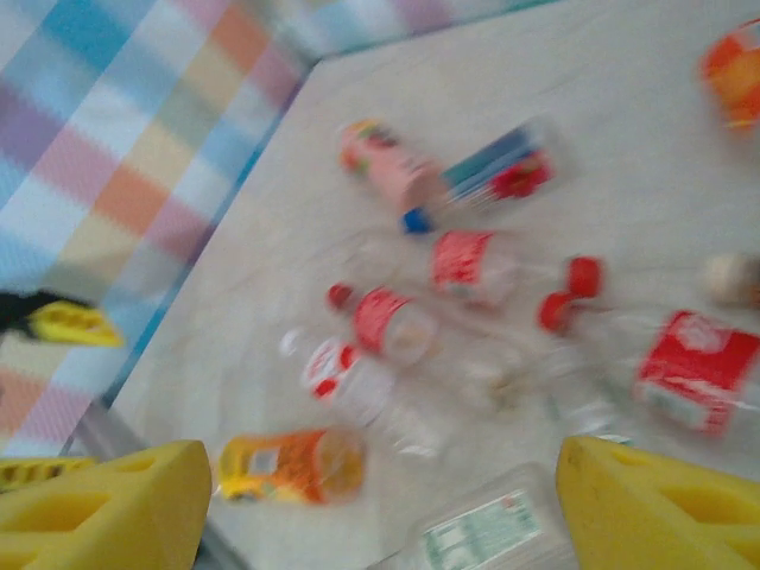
> Based on the image, is the red cap at <584, 278> more than 2.3 in across? Return JSON.
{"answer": false}
> Does the red cap at <584, 278> need to move down or up in the image so that it reaches the pink-labelled bottle at <481, 368>? Return JSON.
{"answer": "down"}
> Right or left? Which way must the red cap at <584, 278> be moved for it to appear horizontally centred in the photo? Return JSON.
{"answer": "left"}
